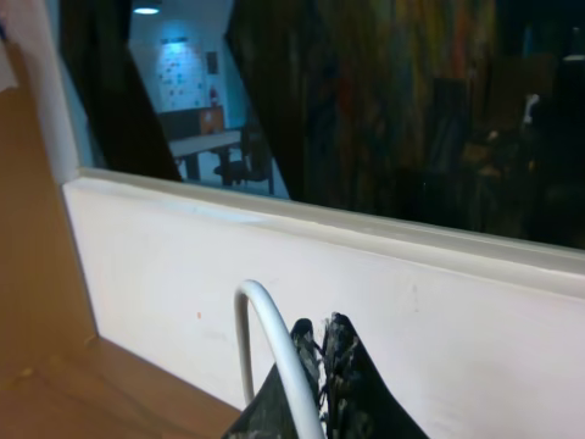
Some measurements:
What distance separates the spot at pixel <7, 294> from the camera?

76 centimetres

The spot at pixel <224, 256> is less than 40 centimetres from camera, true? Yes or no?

no

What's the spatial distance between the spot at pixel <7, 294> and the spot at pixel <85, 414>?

27 centimetres

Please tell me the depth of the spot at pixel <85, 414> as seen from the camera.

71 centimetres

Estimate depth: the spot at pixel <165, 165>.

70 centimetres

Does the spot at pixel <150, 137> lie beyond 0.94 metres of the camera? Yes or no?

no

